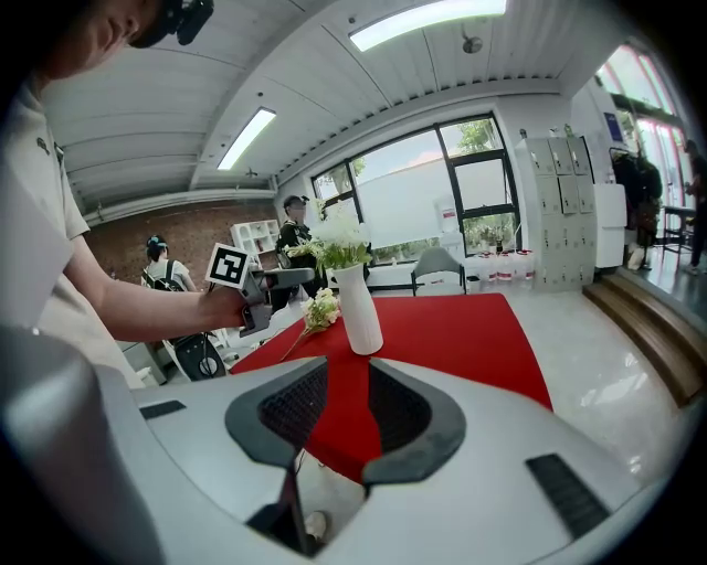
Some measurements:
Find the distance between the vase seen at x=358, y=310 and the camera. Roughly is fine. 0.4 m, roughly.
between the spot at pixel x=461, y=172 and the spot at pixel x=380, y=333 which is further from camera The spot at pixel x=461, y=172 is farther.
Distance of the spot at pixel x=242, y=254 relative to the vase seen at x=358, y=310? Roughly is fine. I get 0.3 m.
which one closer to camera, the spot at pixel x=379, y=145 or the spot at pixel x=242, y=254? The nearer one is the spot at pixel x=242, y=254.
